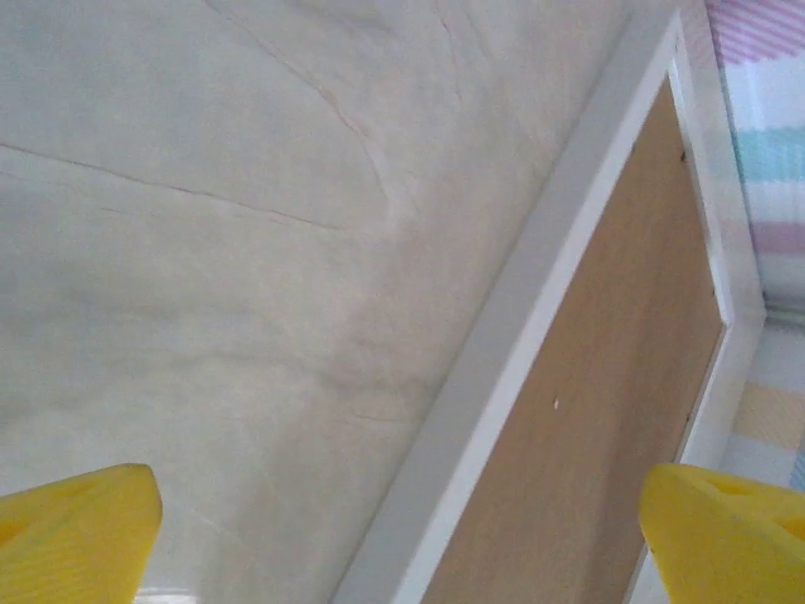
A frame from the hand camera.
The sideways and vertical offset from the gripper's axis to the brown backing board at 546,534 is 0.099 metres right and 0.204 metres down.
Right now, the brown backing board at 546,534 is 0.274 metres from the gripper tips.
